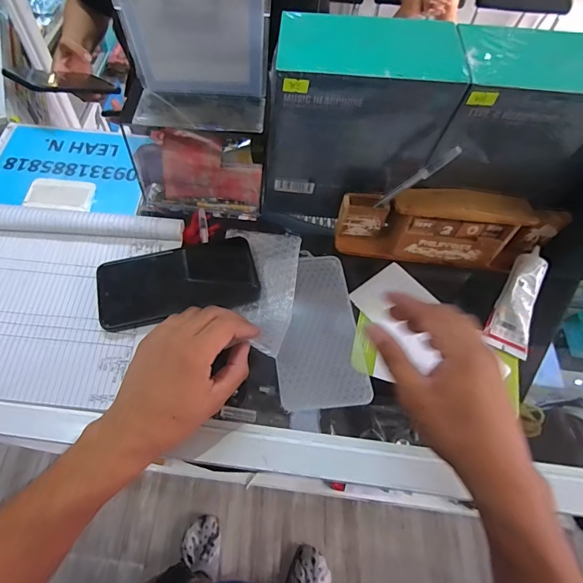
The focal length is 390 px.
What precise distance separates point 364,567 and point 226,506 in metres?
0.42

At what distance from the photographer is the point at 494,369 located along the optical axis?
0.31 m

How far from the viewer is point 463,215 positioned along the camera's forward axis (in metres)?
0.41

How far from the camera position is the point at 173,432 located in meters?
0.31

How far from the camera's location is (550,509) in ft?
0.98

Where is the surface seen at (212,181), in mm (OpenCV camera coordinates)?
(-94, -129, 433)

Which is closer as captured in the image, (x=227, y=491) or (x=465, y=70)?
(x=465, y=70)

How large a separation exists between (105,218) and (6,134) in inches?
9.85

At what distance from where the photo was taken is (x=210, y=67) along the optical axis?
354 mm

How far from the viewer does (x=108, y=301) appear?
39.0 cm

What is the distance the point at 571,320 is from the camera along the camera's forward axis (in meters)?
0.73

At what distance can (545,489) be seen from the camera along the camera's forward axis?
30.2 centimetres

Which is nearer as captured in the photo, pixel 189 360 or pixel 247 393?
pixel 189 360

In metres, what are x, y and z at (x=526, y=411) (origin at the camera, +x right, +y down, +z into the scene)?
(0.317, 0.162, 0.600)

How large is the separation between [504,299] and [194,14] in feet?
1.36

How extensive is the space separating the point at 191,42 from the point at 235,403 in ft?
1.57

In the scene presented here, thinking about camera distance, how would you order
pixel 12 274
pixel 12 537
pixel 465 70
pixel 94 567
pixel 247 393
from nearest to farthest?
pixel 12 537 < pixel 465 70 < pixel 12 274 < pixel 247 393 < pixel 94 567

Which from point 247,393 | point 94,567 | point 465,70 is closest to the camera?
point 465,70

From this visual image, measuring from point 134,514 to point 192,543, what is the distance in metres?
0.20

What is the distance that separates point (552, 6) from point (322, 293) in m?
2.52

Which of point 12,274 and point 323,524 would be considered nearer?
point 12,274

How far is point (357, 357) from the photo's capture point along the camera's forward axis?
419 millimetres

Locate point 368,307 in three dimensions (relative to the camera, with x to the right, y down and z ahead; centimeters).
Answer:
(8.1, 1.6, 44.6)
